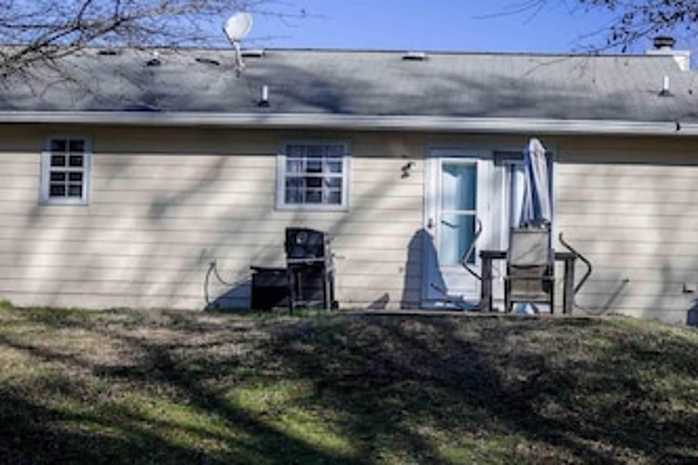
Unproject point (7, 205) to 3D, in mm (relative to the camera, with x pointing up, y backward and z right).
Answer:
(330, -13853, -4177)

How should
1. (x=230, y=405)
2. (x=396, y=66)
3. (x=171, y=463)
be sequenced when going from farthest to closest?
(x=396, y=66) → (x=230, y=405) → (x=171, y=463)

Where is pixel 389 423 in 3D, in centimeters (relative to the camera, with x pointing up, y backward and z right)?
(-141, -798, 30)

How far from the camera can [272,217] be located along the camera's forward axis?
44.1 ft

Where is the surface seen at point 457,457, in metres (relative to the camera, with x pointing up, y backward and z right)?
(-1.48, -7.09, 0.71)

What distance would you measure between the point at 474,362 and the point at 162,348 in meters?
2.86

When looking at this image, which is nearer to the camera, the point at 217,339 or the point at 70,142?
the point at 217,339

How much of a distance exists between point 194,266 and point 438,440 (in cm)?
656

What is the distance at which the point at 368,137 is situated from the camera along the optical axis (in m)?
13.4

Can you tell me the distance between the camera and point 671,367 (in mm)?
9584

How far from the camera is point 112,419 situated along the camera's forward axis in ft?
25.0

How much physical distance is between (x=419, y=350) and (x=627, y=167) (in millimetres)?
4472

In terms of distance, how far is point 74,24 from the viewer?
676cm

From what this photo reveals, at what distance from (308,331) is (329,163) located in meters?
3.38

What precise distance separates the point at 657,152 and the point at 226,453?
312 inches

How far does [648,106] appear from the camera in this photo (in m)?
13.5

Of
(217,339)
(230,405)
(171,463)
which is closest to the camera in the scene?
(171,463)

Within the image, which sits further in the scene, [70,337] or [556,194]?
[556,194]

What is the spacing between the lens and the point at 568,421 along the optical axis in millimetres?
8265

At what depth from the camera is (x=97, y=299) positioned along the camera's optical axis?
1370 centimetres

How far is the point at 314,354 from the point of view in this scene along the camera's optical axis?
9870mm

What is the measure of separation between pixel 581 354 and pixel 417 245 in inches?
147
